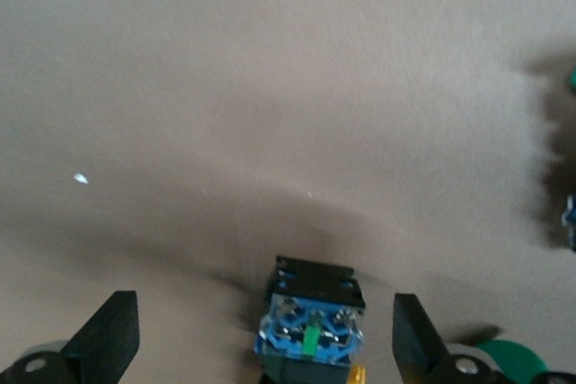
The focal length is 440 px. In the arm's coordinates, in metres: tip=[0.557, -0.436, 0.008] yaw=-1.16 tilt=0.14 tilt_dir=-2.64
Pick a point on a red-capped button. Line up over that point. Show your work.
Red-capped button: at (310, 324)
Going straight down, the gripper lands at: (266, 320)
Offset right in the image ~ 0.017 m
Offset up in the image ~ 0.008 m
Image right, in the arm's axes = (cos(yaw), sin(yaw)) = (cos(-1.16), sin(-1.16)) = (0.399, -0.917)
Image up, in the arm's axes = (-sin(yaw), cos(yaw)) = (0.917, 0.399)
Move = offset right * image right + offset up * image up = 0.017 * (0.399, -0.917) + 0.008 * (0.917, 0.399) = (0.014, -0.012) m
Goal = tip + move = (0.557, -0.436) + (0.014, -0.012) = (0.571, -0.448) m
Distance to move = sqrt(0.014**2 + (-0.012)**2) = 0.018 m
Lined up before moving (within 0.02 m)? 0.018 < 0.02, so yes
